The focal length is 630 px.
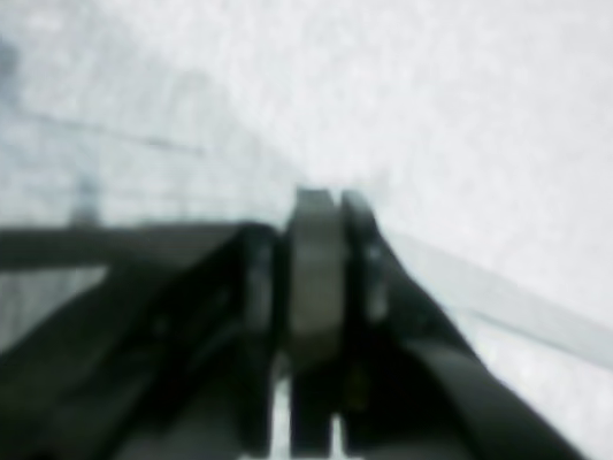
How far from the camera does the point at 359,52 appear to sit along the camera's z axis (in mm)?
202

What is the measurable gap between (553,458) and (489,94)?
0.578 feet

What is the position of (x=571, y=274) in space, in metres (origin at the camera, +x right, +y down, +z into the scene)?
(0.097, 0.016, 0.228)

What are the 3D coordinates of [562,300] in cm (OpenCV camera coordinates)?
(9.3, 2.6, 22.5)

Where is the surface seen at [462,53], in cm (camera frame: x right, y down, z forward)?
(5.4, -6.0, 21.9)

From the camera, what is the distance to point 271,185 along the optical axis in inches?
7.21

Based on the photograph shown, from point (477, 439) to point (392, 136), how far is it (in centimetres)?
14.7

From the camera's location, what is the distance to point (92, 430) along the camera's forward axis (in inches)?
2.62

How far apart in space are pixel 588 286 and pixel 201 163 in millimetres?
150

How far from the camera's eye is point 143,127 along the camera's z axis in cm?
17.1

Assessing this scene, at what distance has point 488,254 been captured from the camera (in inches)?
8.42

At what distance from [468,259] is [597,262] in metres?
0.060

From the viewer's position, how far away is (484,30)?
22.4 cm

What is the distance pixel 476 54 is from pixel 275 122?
0.082 metres

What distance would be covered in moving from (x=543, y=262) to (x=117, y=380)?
184 millimetres

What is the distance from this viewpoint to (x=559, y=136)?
0.233m

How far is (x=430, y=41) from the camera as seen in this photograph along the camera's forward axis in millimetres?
214

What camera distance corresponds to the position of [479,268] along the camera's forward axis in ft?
0.693
